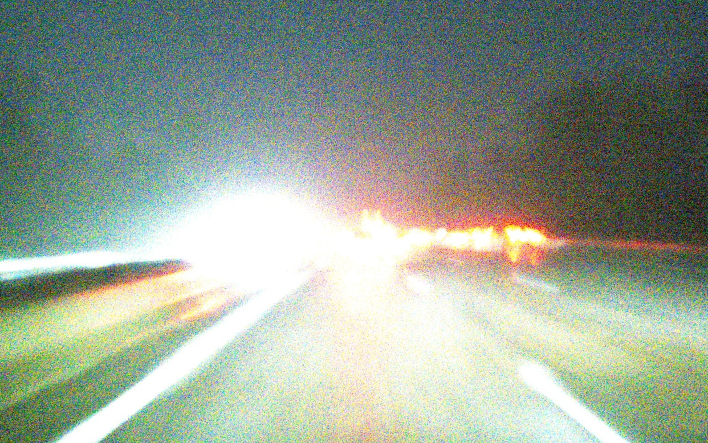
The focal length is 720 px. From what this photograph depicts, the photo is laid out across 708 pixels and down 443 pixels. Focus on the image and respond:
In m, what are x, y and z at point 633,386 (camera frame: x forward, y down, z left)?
(7.25, 1.61, -2.86)

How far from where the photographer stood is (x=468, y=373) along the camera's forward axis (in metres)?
7.93

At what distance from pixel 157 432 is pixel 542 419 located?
313 centimetres

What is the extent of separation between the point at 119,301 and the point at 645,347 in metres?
7.23

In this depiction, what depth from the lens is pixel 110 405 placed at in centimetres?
637

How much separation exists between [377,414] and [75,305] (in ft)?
14.2

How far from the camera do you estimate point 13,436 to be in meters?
5.50

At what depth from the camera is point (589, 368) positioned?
8.16 meters

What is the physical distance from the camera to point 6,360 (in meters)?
6.97

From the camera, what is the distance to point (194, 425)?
5.81 metres

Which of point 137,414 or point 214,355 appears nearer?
point 137,414

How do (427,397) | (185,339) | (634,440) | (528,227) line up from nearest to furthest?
(634,440) < (427,397) < (185,339) < (528,227)

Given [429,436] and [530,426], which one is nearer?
[429,436]

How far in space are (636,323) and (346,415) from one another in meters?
7.77

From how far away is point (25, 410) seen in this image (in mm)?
6363

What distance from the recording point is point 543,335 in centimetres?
1085

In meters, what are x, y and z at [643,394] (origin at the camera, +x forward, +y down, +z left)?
(6.90, 1.60, -2.81)

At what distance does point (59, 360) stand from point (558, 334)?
23.2ft

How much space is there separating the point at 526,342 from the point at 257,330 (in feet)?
13.7

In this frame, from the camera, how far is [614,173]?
73961mm

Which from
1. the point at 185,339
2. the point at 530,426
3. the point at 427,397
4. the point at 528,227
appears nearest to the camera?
the point at 530,426

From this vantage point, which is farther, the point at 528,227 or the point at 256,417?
the point at 528,227

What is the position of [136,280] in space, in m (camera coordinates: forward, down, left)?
(11.16, 0.88, 3.35)
